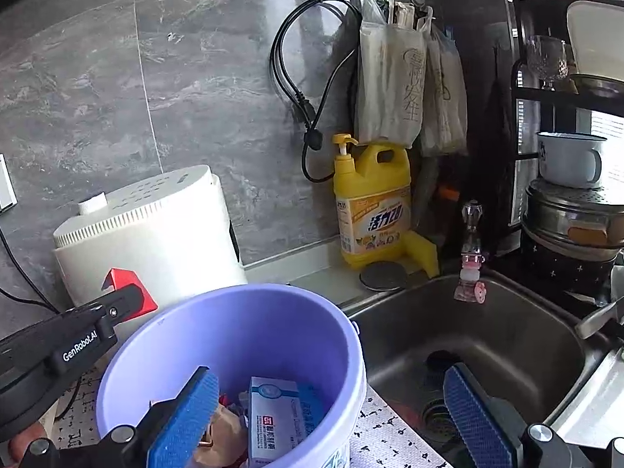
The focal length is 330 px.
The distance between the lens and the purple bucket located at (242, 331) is 29.7 cm.
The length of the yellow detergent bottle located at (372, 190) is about 20.8 cm.
